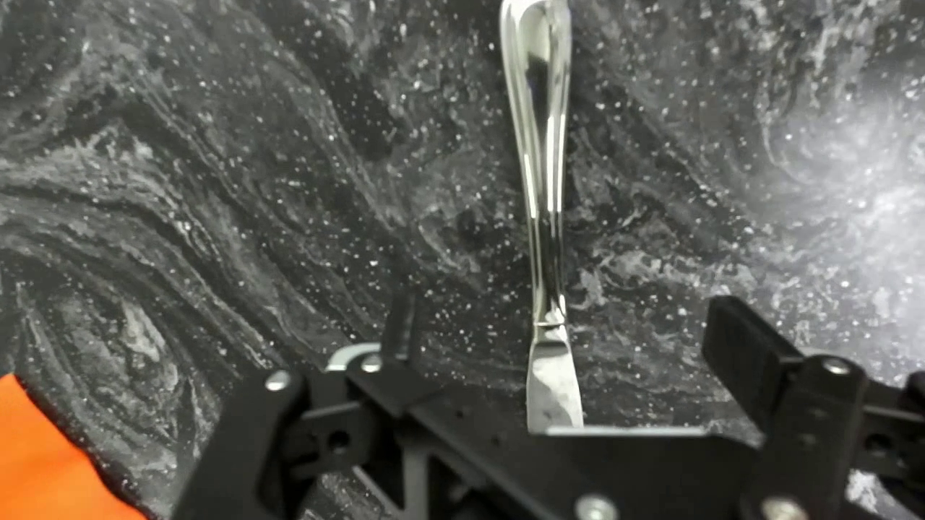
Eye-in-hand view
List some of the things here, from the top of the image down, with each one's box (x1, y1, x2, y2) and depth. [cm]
- silver butter knife: [500, 0, 583, 433]; 15.8 cm
- orange cloth: [0, 375, 145, 520]; 21.8 cm

